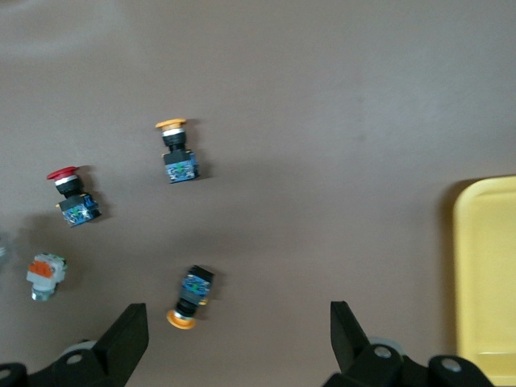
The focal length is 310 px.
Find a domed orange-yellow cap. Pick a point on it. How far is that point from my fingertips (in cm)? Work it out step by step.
Where the fingertips would meet: at (239, 308), depth ≈ 16.4 cm
Domed orange-yellow cap: at (183, 324), depth ≈ 42.6 cm
Forward = object depth − fingertip depth = 42.6 − 16.4 = 26.2 cm
Right of the fingertips ≈ -9.4 cm
Down from the fingertips ≈ 11.8 cm
Distance = √(forward² + right² + down²) = √(26.2² + (-9.4)² + 11.8²) = 30.2 cm
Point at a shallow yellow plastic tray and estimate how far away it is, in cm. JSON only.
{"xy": [484, 218], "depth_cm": 38.8}
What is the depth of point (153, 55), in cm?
40.3
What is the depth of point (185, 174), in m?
0.40
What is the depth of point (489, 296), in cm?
40.2
